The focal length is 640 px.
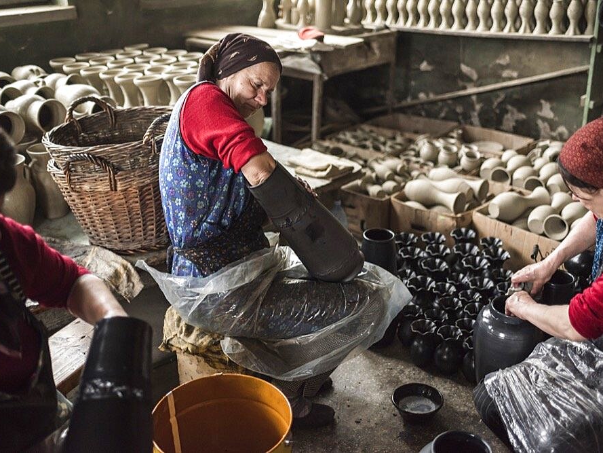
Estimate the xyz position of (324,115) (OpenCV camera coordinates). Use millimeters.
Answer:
(222, -1065, 6217)

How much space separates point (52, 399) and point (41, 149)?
194 cm

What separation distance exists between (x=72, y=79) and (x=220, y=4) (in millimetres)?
2328

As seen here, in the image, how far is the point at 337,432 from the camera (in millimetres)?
2548

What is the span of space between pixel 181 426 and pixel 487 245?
7.34 ft

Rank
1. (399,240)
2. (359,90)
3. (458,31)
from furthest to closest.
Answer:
1. (359,90)
2. (458,31)
3. (399,240)

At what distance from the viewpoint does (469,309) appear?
3.03 metres

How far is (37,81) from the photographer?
12.9ft

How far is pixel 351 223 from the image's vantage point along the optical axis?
13.8ft

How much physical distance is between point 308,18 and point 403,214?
270 centimetres

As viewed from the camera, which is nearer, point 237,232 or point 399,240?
point 237,232

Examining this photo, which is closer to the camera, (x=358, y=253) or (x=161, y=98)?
(x=358, y=253)

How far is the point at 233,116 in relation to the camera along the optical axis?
83.0 inches

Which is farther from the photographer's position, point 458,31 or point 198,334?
point 458,31

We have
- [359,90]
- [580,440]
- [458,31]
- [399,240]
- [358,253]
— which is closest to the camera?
[580,440]

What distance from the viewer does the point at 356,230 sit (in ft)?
13.8

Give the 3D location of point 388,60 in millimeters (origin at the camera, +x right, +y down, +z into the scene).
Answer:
(813, -1545, 6002)

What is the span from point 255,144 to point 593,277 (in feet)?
4.46

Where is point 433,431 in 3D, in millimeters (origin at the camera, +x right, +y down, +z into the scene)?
(521, 807, 2545)

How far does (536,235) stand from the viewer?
11.6 feet

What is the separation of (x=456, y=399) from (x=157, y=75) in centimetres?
272

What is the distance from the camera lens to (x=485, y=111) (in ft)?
19.6

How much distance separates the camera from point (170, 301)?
7.61ft
